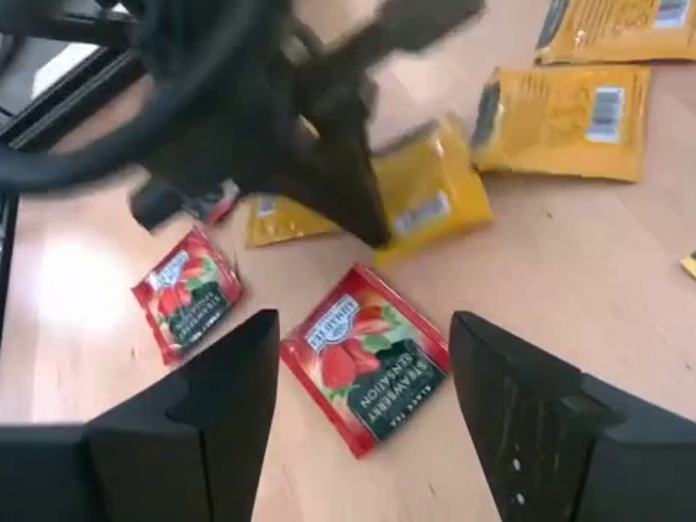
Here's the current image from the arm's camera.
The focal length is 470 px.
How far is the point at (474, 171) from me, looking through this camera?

About 25 cm from the camera.

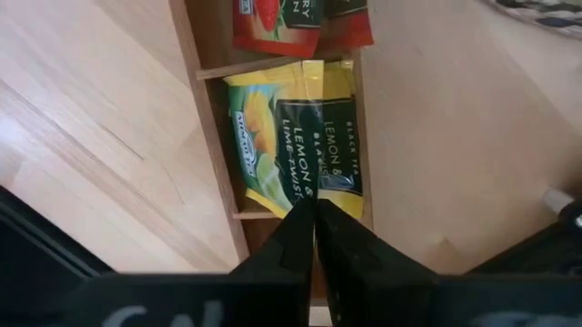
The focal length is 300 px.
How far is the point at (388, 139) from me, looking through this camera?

About 18 cm from the camera.

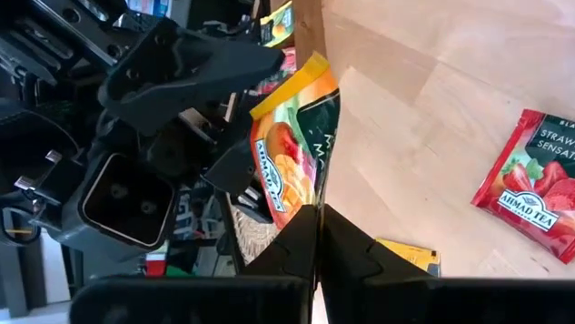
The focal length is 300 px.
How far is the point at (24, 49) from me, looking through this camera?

About 13 cm from the camera.

